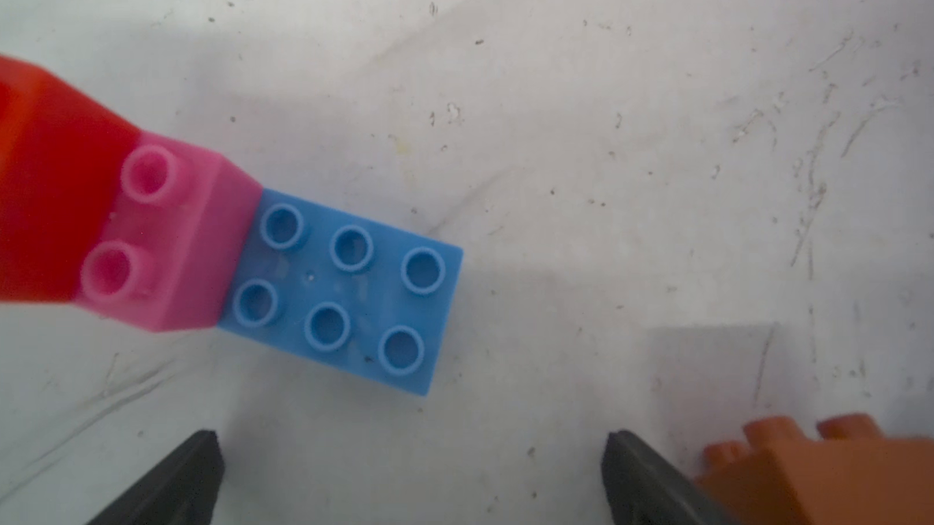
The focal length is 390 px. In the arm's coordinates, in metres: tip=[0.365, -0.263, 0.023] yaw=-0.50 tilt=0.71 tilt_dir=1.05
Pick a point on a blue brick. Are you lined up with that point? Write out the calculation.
Blue brick: at (308, 280)
Spot straight below the gripper: (416, 451)
Gap right in the image ≈ -0.024 m
Gap up in the image ≈ 0.037 m
Image right, in the arm's axes = (cos(yaw), sin(yaw)) = (cos(-0.50), sin(-0.50)) = (0.878, -0.479)
Image up, in the arm's axes = (-sin(yaw), cos(yaw)) = (0.479, 0.878)
Move = gap right × image right + gap up × image up = -0.024 × (0.878, -0.479) + 0.037 × (0.479, 0.878) = (-0.003, 0.044) m
Target = tip + move = (0.365, -0.263) + (-0.003, 0.044) = (0.362, -0.219) m
Length of the move = √((-0.003)² + 0.044²) = 0.044 m
Lined up (within 0.02 m)? 0.044 ≥ 0.02, so no
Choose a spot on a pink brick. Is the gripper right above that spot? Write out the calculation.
Pink brick: at (157, 269)
Spot straight below the gripper: (416, 451)
Gap right in the image ≈ -0.044 m
Gap up in the image ≈ 0.036 m
Image right, in the arm's axes = (cos(yaw), sin(yaw)) = (cos(-0.50), sin(-0.50)) = (0.878, -0.479)
Image up, in the arm's axes = (-sin(yaw), cos(yaw)) = (0.479, 0.878)
Move = gap right × image right + gap up × image up = -0.044 × (0.878, -0.479) + 0.036 × (0.479, 0.878) = (-0.021, 0.053) m
Target = tip + move = (0.365, -0.263) + (-0.021, 0.053) = (0.344, -0.210) m
Length of the move = √((-0.021)² + 0.053²) = 0.057 m
Lined up (within 0.02 m)? 0.057 ≥ 0.02, so no
